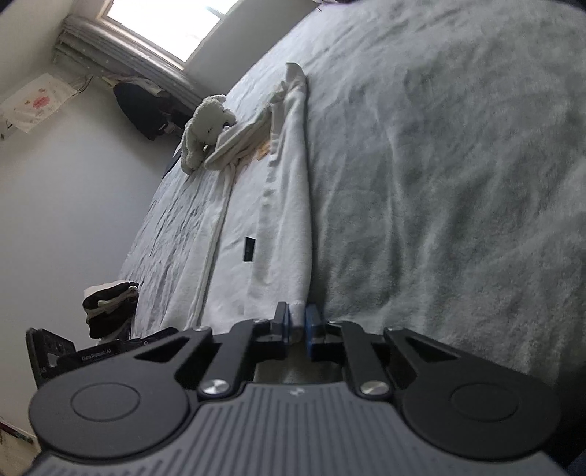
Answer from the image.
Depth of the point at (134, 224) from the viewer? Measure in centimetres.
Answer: 198.2
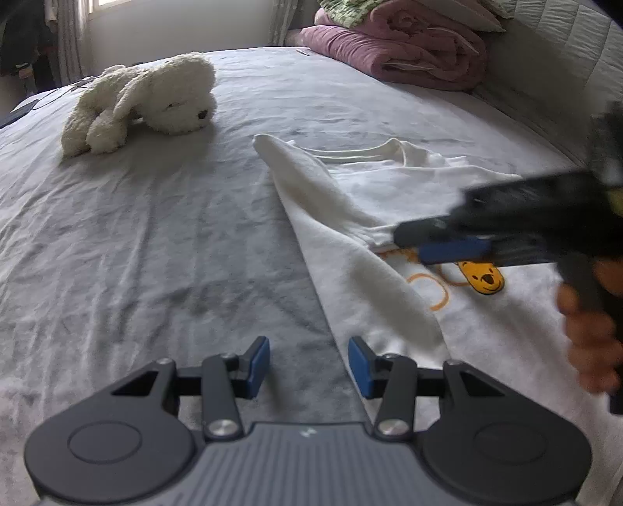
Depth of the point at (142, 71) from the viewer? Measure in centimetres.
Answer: 32.0
